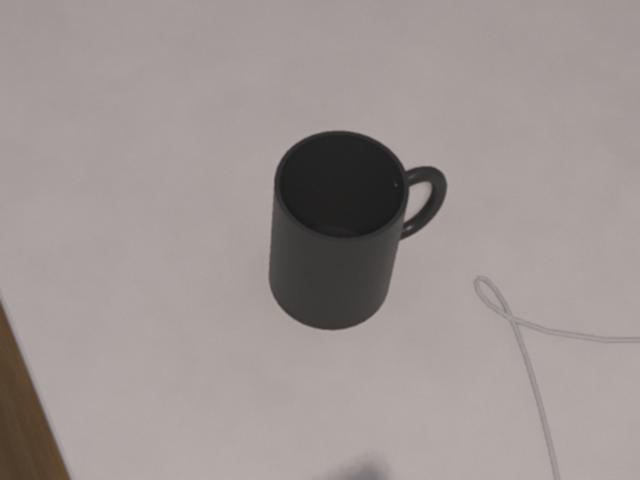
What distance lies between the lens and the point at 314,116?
89.6 centimetres

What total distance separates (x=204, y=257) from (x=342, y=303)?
10.6cm

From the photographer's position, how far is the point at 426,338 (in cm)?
80.8

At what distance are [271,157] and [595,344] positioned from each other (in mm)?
250

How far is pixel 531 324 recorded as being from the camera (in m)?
0.814

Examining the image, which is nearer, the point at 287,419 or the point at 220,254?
the point at 287,419

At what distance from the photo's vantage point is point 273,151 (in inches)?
34.55

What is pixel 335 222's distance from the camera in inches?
33.04

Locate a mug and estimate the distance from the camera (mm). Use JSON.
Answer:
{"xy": [341, 205], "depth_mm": 821}

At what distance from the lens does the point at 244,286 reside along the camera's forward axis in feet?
2.688

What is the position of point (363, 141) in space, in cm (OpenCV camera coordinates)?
(2.6, -5.9, 76.0)

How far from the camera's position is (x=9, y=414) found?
1.461 metres

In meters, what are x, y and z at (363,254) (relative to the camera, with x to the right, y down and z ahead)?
(0.025, 0.008, 0.733)

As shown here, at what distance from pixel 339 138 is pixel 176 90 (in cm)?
18.5

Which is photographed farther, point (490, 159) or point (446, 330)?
point (490, 159)

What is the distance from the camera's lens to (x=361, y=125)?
89.5 cm

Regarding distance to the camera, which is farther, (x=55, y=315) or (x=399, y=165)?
(x=55, y=315)

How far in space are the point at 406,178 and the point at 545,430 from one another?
178 millimetres
